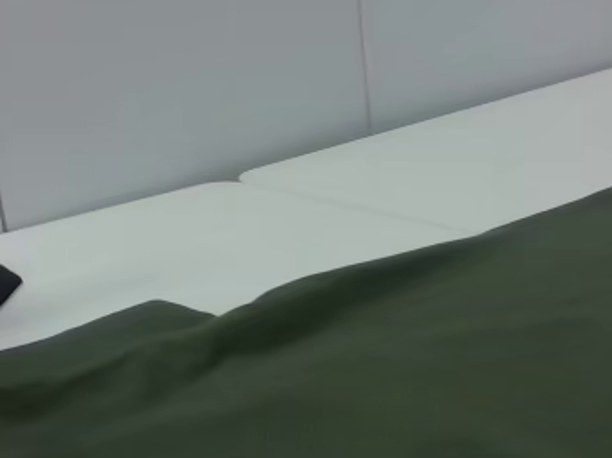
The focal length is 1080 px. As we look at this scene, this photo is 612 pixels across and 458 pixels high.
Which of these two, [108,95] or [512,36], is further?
[512,36]

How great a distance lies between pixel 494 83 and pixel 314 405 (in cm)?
77.5

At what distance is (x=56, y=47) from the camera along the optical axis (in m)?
0.888

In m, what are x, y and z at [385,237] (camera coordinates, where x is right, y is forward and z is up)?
(0.055, 0.749, -0.006)

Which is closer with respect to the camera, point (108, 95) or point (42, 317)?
point (42, 317)

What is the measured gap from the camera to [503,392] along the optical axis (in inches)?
18.69

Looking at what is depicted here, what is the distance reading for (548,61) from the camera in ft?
4.030

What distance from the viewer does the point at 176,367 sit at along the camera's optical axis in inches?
20.91

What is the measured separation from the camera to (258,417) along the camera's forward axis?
0.471 m

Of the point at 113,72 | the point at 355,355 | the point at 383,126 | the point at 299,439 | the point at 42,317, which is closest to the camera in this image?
the point at 299,439

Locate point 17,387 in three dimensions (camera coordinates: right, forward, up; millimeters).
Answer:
(-139, 515, -76)

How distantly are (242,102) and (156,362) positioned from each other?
19.73 inches

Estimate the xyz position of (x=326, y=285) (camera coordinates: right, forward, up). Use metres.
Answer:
(0.012, 0.622, -0.032)

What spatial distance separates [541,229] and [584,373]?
8.98 inches

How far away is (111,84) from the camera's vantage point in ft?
3.026

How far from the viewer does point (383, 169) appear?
945mm

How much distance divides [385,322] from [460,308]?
4.2 cm

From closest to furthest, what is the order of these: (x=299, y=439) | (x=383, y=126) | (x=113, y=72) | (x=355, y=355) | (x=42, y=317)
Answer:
(x=299, y=439)
(x=355, y=355)
(x=42, y=317)
(x=113, y=72)
(x=383, y=126)

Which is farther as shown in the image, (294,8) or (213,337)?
(294,8)

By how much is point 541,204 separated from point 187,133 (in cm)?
34.5

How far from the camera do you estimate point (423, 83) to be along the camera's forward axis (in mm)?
1132

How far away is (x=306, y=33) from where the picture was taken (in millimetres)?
1033

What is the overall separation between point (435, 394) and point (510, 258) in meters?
0.194
